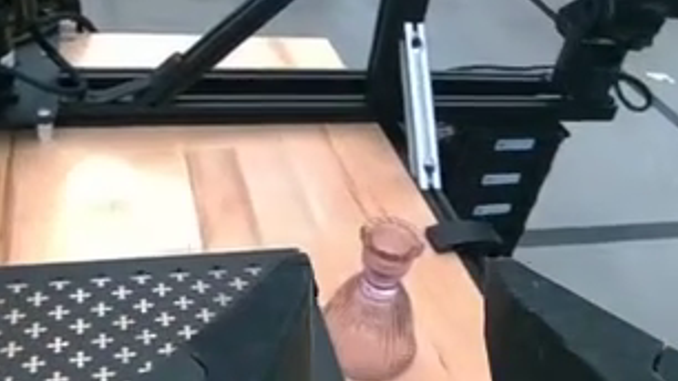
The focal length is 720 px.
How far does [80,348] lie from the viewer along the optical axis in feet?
0.874

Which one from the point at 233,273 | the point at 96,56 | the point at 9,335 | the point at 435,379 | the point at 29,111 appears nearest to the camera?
the point at 9,335

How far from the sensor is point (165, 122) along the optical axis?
25.04 inches

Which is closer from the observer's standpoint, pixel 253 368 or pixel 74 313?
pixel 253 368

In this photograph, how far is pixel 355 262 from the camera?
0.536 m

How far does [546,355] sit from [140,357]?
215 mm

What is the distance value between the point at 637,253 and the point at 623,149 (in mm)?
579

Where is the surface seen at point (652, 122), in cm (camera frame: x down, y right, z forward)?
(-24.8, 114.8, 261.7)

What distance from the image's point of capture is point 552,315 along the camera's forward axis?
0.083 m

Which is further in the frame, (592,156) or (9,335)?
(592,156)

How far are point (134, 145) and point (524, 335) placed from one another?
0.557 metres

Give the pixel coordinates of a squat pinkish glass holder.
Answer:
(377, 300)

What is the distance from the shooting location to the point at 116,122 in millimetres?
622

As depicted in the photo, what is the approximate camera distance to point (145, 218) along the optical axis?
535mm

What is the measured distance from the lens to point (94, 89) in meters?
0.640

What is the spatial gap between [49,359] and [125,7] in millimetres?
2648

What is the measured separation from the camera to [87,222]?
519mm

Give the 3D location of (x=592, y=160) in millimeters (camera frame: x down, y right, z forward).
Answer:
(-97, 822, 2322)
